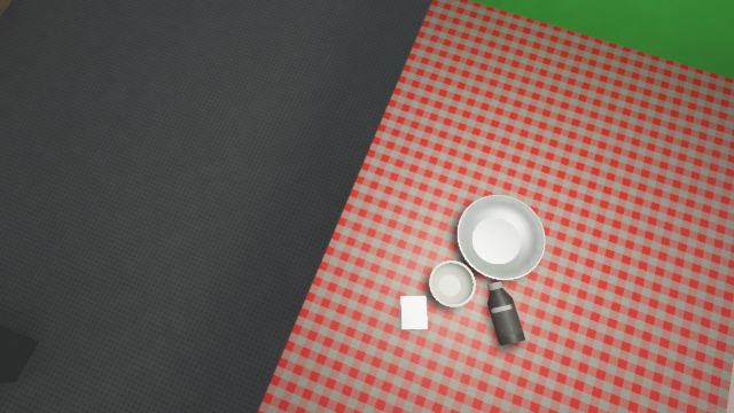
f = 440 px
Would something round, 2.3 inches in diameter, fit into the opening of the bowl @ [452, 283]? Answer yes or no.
yes
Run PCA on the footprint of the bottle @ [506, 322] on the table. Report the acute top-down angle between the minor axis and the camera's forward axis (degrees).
78°
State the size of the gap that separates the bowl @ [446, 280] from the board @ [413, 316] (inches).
0.6 inches
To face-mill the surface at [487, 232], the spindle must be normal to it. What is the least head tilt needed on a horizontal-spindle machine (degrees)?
90°
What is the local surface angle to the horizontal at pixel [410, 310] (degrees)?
0°
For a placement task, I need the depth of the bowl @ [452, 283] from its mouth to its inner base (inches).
1.3 inches
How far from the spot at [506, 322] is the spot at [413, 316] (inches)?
7.2 inches
